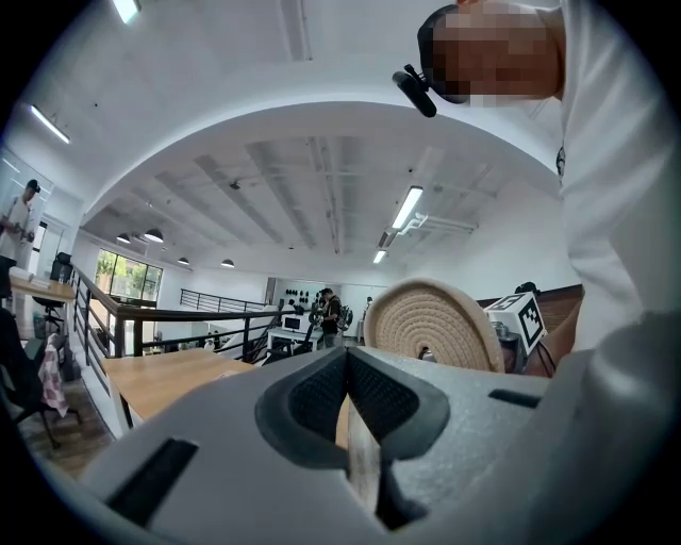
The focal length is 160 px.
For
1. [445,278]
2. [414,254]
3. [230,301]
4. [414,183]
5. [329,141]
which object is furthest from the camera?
[230,301]

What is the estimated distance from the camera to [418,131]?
2.221ft

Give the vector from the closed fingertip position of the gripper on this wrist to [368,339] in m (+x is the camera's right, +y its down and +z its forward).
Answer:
(0.028, 0.044, 0.104)

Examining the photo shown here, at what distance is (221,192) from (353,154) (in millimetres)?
3489

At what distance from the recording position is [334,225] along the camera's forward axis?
13.918ft

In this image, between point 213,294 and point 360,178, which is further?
point 213,294

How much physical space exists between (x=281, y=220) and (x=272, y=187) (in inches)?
74.78

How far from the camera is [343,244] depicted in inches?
218.58

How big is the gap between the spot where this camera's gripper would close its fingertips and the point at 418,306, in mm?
99

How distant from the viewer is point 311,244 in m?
6.148

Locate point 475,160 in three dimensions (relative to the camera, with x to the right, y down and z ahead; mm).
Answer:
(1940, -1613, 1696)

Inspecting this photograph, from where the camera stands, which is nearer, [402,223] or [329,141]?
[329,141]

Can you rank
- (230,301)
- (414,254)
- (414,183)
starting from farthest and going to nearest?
(230,301) > (414,254) > (414,183)

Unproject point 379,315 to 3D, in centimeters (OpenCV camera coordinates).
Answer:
(4.8, 6.1, 20.6)

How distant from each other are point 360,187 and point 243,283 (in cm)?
589.5

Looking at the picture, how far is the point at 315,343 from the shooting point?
2.113 m

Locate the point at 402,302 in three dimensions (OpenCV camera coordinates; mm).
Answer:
(71, 40, 183)

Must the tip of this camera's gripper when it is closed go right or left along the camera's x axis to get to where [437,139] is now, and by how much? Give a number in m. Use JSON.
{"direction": "right", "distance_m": 0.538}

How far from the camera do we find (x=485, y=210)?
2241mm

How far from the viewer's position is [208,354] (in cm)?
88.9

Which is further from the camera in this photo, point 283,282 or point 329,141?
point 283,282

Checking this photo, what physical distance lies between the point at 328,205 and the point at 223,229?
466.0 centimetres

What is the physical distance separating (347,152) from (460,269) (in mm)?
3161

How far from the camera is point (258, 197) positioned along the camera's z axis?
3745mm

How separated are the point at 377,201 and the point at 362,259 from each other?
3.212m

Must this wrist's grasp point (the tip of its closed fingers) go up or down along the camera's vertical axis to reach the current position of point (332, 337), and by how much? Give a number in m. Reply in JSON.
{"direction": "down", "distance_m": 1.133}

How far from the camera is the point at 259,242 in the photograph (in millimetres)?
6301
